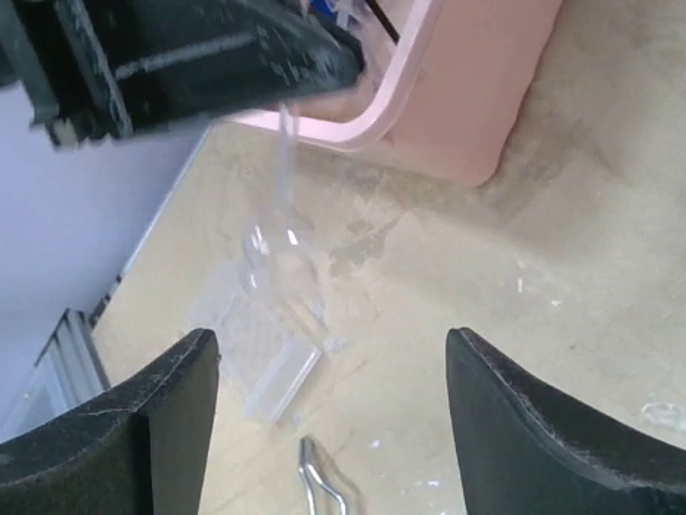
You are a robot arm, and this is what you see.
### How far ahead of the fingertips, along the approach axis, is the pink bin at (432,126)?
21.2 centimeters

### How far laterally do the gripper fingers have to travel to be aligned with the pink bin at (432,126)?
right by 5.6 centimeters

